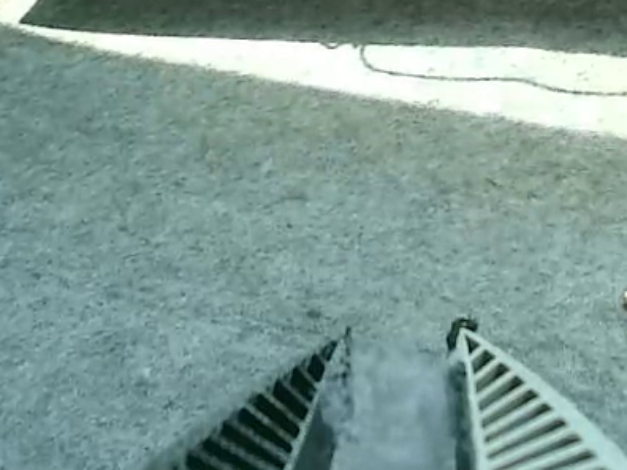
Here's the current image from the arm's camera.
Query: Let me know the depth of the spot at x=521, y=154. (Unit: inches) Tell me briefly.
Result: Depth: 11.8 inches.
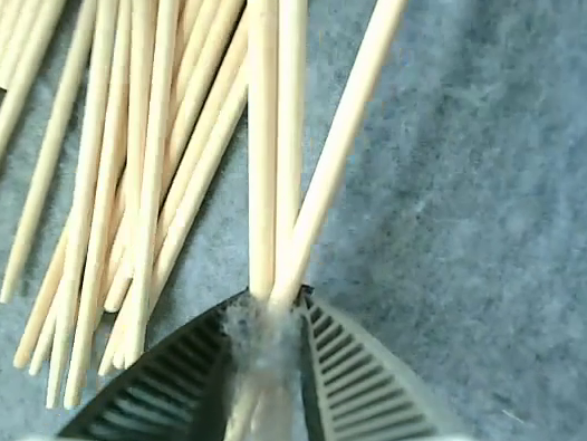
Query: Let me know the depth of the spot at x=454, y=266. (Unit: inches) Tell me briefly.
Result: Depth: 6.6 inches.
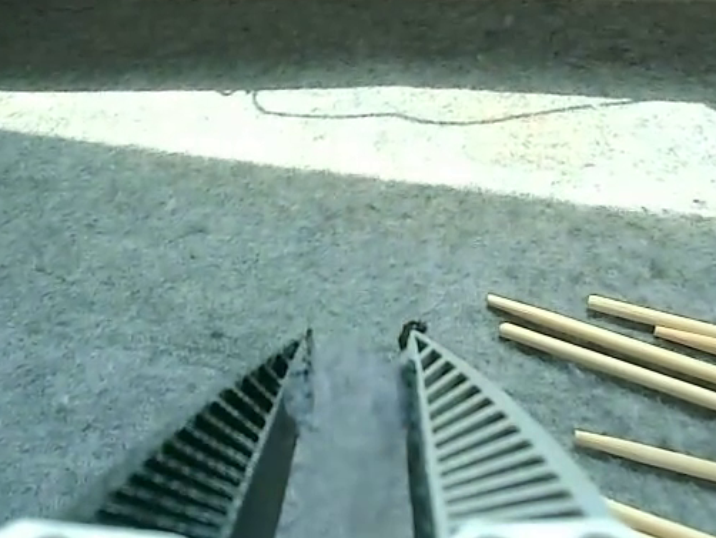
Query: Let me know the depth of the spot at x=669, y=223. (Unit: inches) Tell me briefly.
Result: Depth: 10.9 inches.
